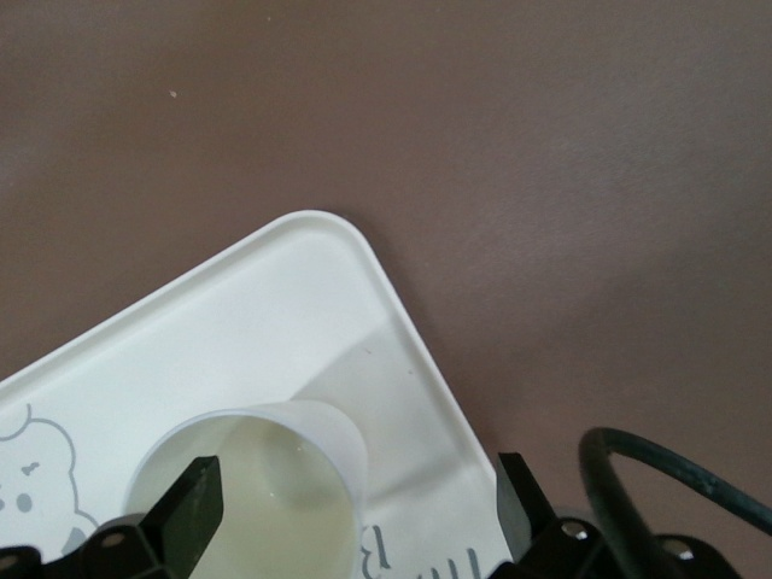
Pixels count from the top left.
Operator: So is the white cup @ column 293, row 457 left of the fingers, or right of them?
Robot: left
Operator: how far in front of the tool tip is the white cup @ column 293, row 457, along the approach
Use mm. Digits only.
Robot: 53
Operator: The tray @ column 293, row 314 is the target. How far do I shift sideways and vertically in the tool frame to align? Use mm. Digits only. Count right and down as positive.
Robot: -35, -41
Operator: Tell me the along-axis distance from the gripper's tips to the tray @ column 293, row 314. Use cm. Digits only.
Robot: 6.8
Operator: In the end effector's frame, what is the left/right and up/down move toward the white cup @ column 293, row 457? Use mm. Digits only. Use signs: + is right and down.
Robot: -33, 25
